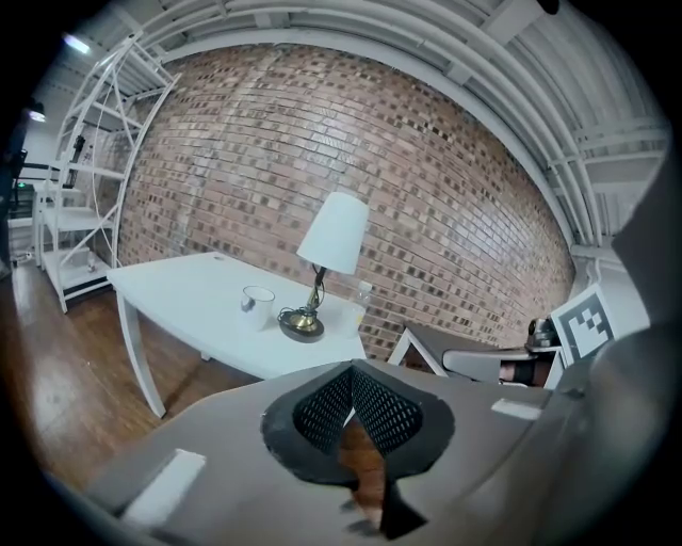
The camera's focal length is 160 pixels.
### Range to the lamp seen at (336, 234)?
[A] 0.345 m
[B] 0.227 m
A

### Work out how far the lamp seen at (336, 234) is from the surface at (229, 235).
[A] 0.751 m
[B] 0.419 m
A

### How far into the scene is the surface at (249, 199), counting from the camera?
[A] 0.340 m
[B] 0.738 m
B

